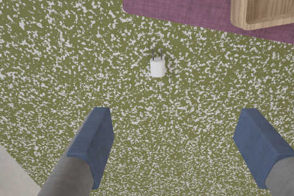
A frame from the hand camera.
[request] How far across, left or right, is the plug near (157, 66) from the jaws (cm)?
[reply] left: 1.2 centimetres
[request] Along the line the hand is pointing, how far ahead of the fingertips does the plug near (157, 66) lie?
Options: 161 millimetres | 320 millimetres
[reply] 161 millimetres
